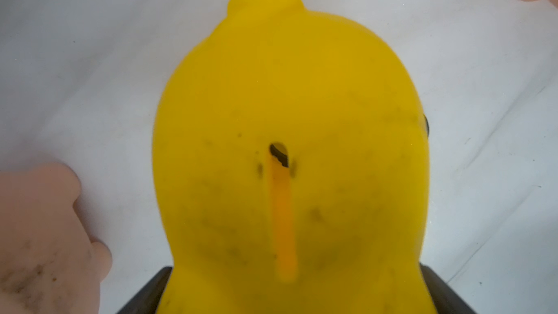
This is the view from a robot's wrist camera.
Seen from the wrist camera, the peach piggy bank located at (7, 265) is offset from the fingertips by 11.3 centimetres left.
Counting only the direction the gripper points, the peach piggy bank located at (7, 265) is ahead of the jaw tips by 1.1 centimetres.
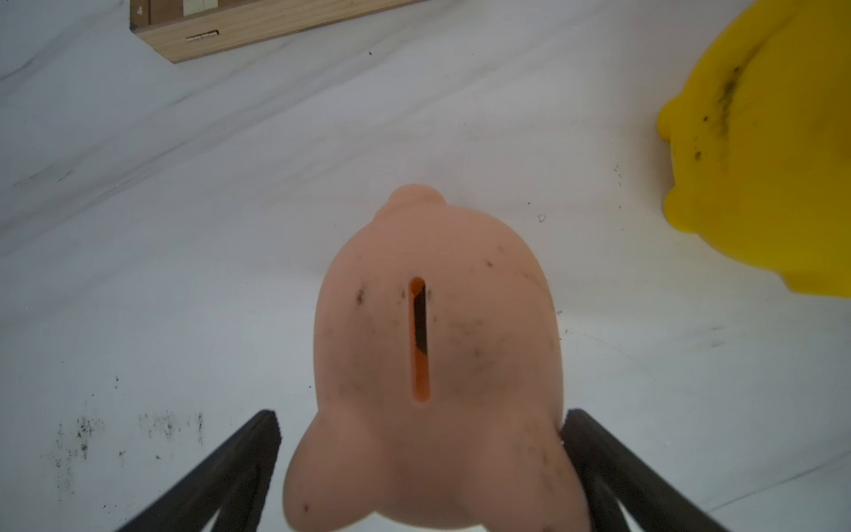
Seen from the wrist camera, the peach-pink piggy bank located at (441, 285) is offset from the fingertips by 0.5 centimetres right.
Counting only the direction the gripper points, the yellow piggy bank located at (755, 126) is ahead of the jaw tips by 4.7 centimetres.
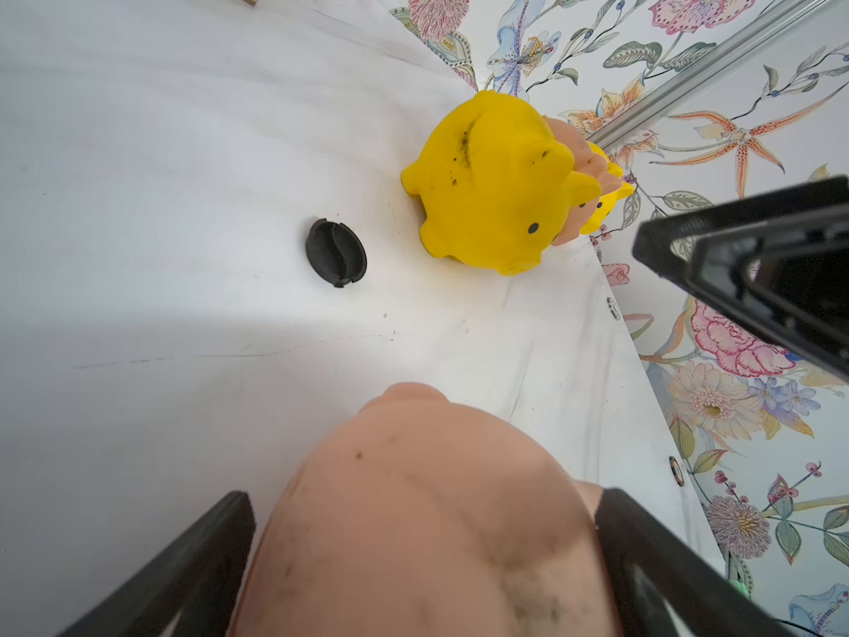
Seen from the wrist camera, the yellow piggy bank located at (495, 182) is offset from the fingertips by 4.1 centimetres right.
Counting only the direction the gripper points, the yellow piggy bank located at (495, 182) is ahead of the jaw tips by 15.7 centimetres.
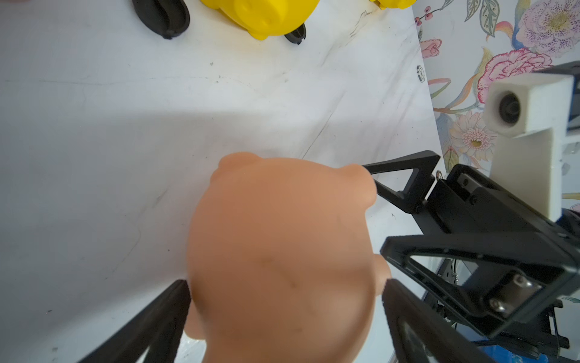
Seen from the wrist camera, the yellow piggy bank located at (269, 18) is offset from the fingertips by 1.3 centimetres left.
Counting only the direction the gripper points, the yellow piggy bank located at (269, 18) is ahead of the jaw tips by 11.2 centimetres.
